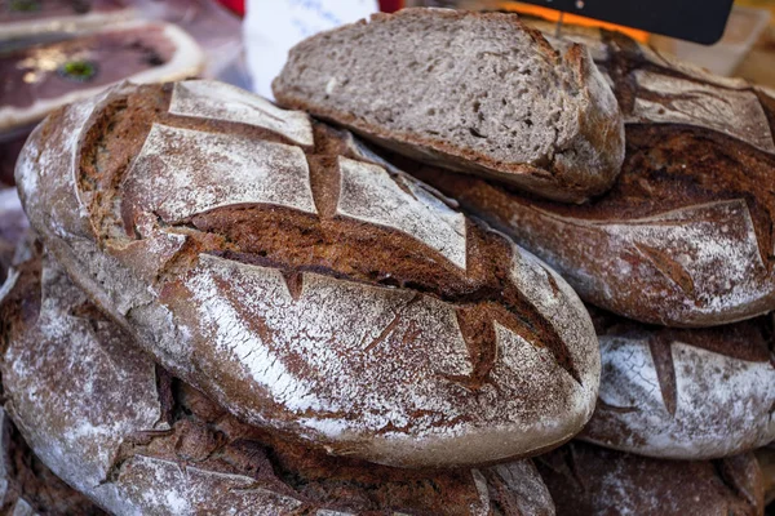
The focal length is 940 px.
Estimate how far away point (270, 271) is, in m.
0.47
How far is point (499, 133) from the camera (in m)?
0.55
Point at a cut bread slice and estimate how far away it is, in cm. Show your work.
Location: (466, 97)
Edge pixels: (291, 53), (621, 138)
Apparent size = sqrt((621 - 291)^2 + (138 - 53)^2) = 341 px
Physical size ≈ 20.3 cm
Distance = focal length * physical size / apparent size = 940 * 20.3 / 341 = 56.0 cm
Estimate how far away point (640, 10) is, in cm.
62.0
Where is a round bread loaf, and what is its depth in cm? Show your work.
Location: (306, 277)
Edge pixels: (27, 143), (585, 417)
Apparent size = sqrt((585 - 27)^2 + (417 - 143)^2) = 622 px
Physical size ≈ 31.8 cm
Distance = focal length * physical size / apparent size = 940 * 31.8 / 622 = 48.1 cm
